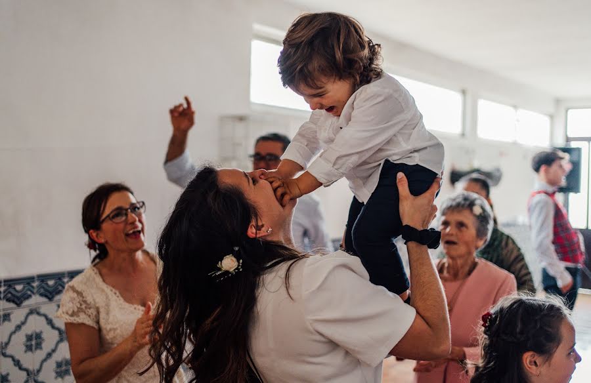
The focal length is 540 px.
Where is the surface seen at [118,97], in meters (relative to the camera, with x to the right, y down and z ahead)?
(-1.06, -0.57, 3.26)

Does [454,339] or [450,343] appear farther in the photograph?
[454,339]

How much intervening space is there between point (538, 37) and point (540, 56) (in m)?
0.99

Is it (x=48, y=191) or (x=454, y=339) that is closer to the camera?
(x=454, y=339)

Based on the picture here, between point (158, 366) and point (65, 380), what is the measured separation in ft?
6.12

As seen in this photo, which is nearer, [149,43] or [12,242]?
[12,242]

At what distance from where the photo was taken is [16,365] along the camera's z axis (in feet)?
9.06

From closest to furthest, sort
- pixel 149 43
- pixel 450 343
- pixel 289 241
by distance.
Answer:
pixel 450 343, pixel 289 241, pixel 149 43

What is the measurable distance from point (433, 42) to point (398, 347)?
17.5ft

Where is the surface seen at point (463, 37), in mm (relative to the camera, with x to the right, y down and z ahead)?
(1764, -1626, 5695)

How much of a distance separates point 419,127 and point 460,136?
613cm

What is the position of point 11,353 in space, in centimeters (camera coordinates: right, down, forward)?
(-144, 82, 275)

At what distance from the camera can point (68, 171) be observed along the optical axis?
3.02m

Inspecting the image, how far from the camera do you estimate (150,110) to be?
3.44 meters

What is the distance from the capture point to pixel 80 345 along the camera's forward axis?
1933 millimetres

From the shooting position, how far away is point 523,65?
715 cm

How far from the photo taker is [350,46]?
4.52 ft

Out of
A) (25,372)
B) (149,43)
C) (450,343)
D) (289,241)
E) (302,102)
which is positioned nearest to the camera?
(450,343)

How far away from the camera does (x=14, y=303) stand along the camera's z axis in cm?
280

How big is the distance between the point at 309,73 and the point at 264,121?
2.59 metres

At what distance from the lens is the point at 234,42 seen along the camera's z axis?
4004mm

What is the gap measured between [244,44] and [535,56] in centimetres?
419

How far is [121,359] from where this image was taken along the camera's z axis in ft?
6.11
